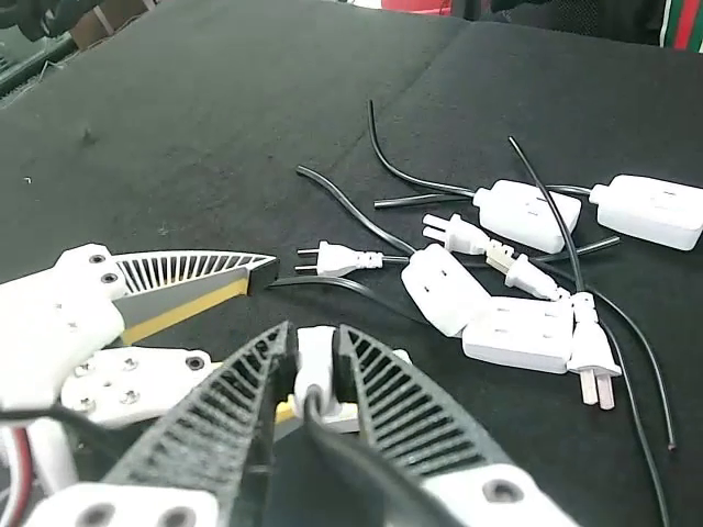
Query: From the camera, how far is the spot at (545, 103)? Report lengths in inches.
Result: The camera is 12.8 inches from the spot at (545, 103).
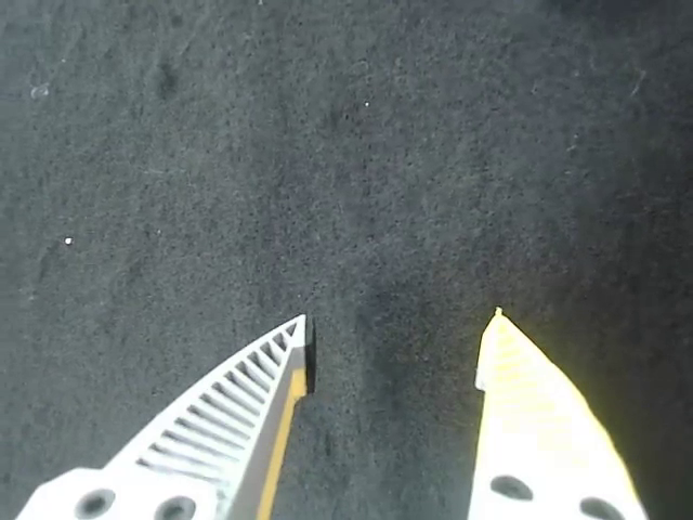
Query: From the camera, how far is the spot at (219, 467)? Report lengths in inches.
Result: The camera is 3.1 inches from the spot at (219, 467).
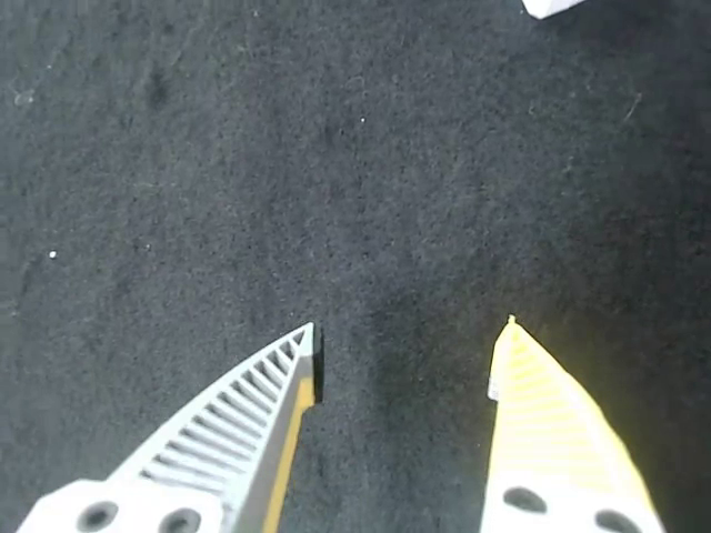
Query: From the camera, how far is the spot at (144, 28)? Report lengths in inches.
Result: The camera is 6.3 inches from the spot at (144, 28).
